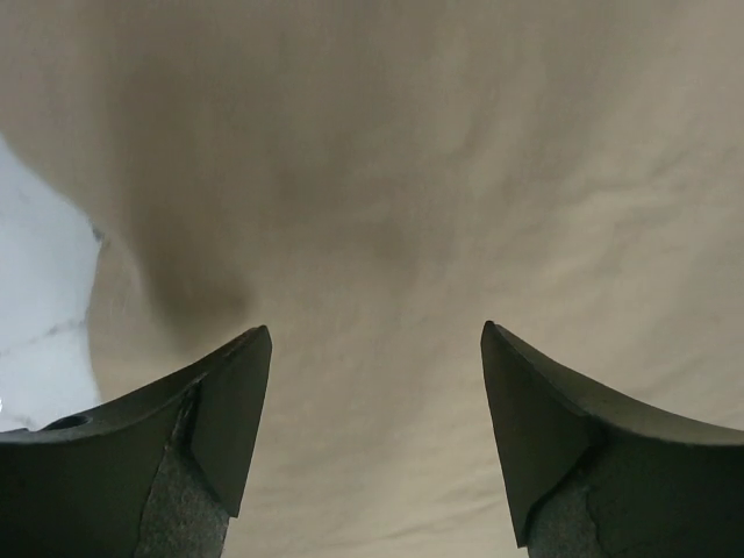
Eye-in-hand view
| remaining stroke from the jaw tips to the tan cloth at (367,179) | 0.034 m |
